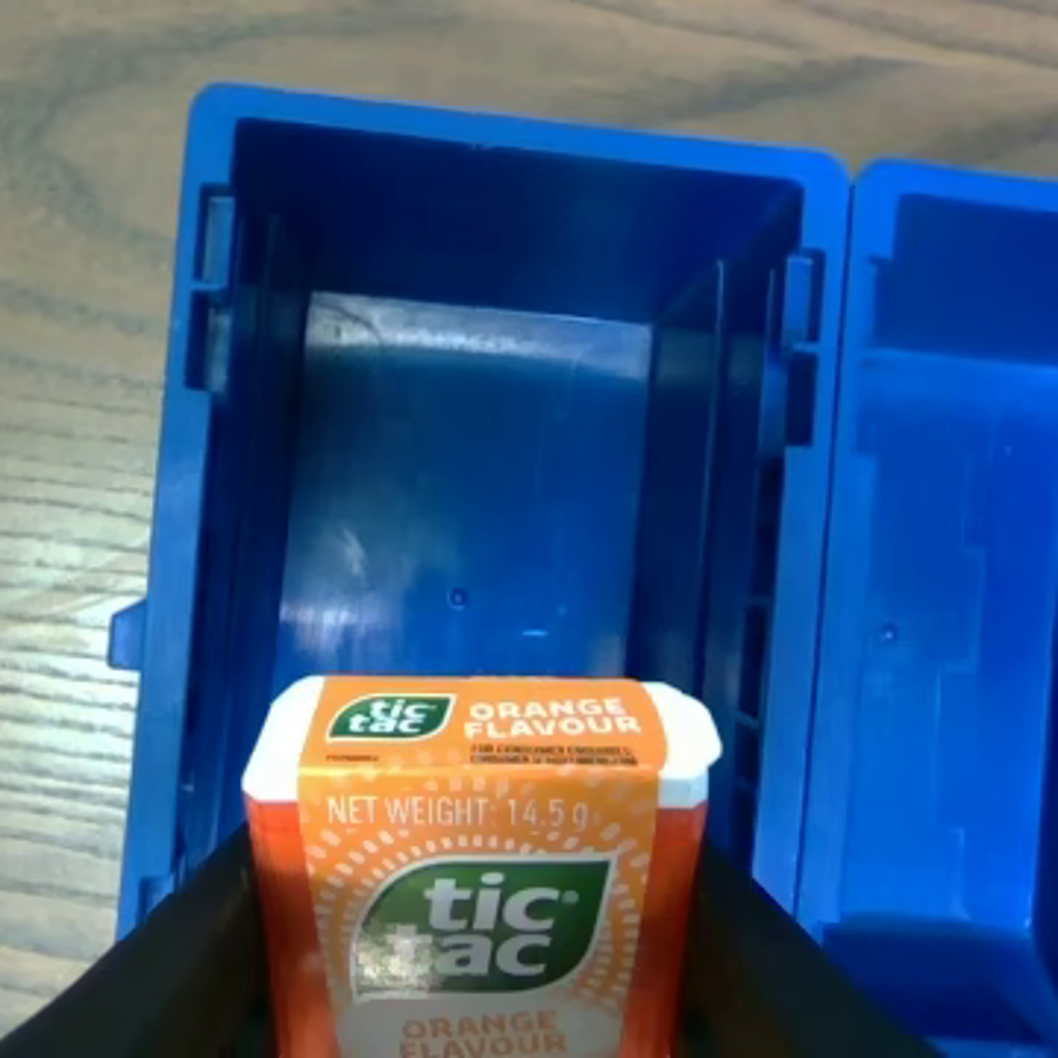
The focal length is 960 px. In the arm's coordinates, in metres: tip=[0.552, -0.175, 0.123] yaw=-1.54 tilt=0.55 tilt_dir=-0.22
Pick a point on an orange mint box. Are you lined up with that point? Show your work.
Orange mint box: pixel (483, 853)
Spot straight below the gripper: (458, 883)
Offset right in the picture: about -0.001 m
Offset up in the picture: about 0.009 m
Picture right, in the arm's axes = (cos(yaw), sin(yaw)) = (cos(-1.54), sin(-1.54)) = (0.031, -1.000)
Picture up, in the arm's axes = (-sin(yaw), cos(yaw)) = (1.000, 0.031)
Move = offset right * picture right + offset up * picture up = -0.001 * (0.031, -1.000) + 0.009 * (1.000, 0.031) = (0.009, 0.001) m
New position = tip + move = (0.552, -0.175) + (0.009, 0.001) = (0.561, -0.174) m
Length of the move = sqrt(0.009^2 + 0.001^2) = 0.009 m
Lined up (within 0.02 m)? 0.009 < 0.02, so yes
